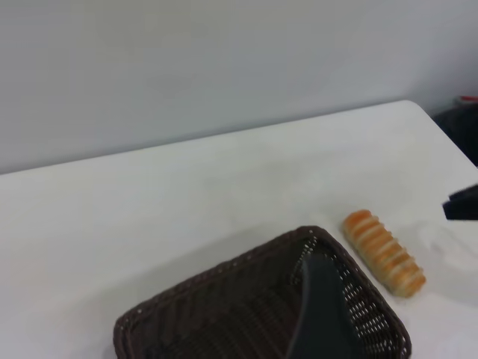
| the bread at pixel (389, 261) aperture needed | 5.7 cm |
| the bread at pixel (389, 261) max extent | 14.6 cm |
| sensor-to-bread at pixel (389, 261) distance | 66.6 cm |
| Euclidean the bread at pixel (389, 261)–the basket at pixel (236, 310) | 23.9 cm |
